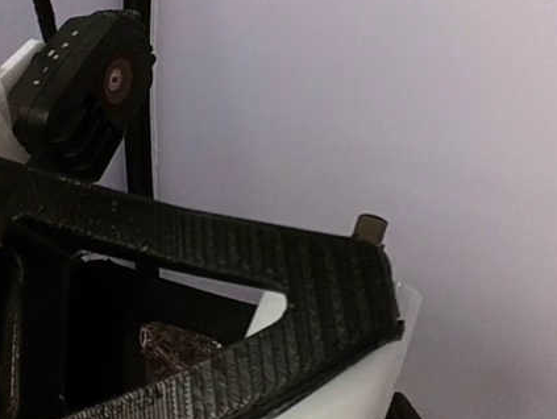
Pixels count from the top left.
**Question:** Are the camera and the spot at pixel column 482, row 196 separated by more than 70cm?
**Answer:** no

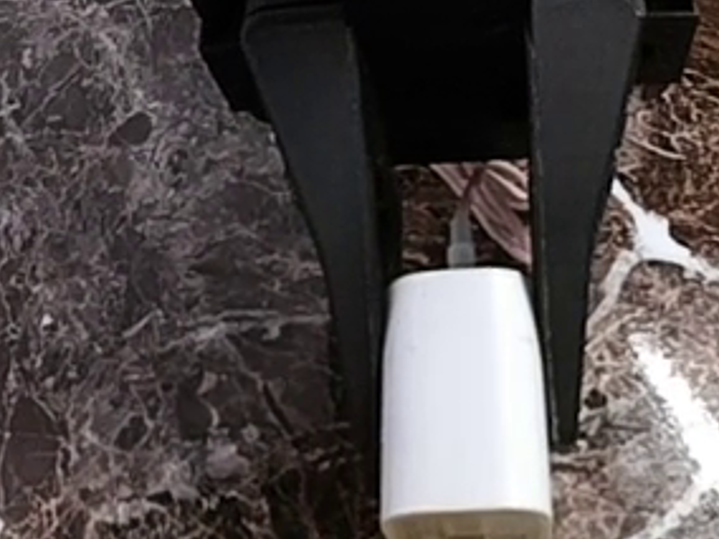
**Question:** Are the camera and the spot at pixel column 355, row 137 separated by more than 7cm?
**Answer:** yes

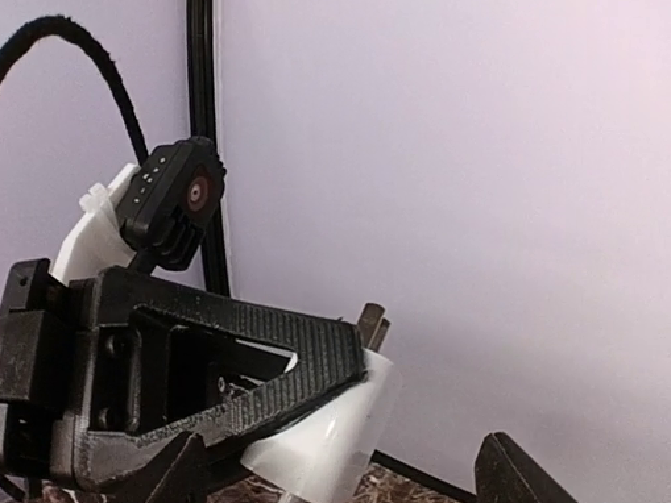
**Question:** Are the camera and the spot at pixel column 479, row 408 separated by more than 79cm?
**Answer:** no

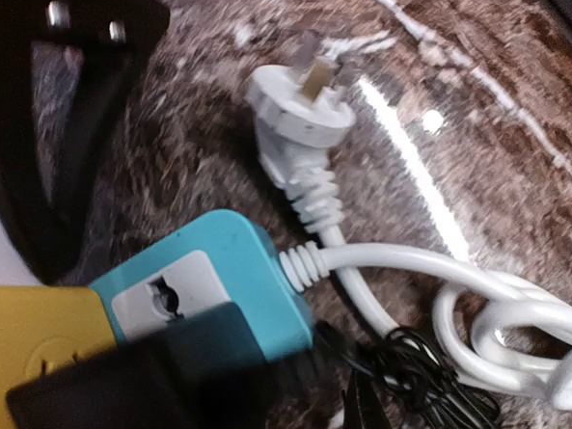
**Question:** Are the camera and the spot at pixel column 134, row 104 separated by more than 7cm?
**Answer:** yes

